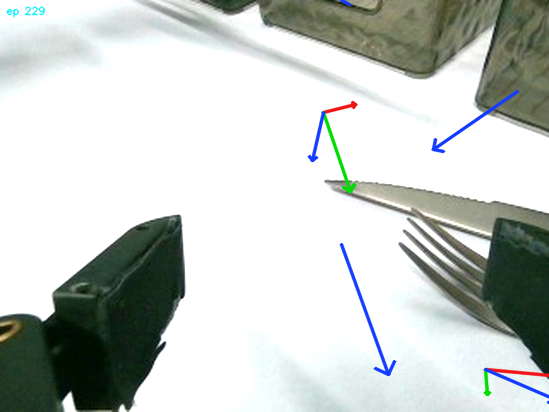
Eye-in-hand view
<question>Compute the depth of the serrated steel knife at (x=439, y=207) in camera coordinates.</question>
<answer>15.3 cm</answer>
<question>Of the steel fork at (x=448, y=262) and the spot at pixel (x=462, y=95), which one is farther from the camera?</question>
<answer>the spot at pixel (x=462, y=95)</answer>
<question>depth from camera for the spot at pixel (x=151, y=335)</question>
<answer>7.3 cm</answer>
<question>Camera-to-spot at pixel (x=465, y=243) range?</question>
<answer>14.2 cm</answer>
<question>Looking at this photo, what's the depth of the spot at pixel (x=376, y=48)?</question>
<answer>22.6 cm</answer>
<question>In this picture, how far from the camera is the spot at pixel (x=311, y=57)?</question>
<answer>25.0 cm</answer>
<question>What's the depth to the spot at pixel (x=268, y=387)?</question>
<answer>12.1 cm</answer>
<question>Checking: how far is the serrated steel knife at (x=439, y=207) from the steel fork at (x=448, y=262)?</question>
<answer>2.6 cm</answer>
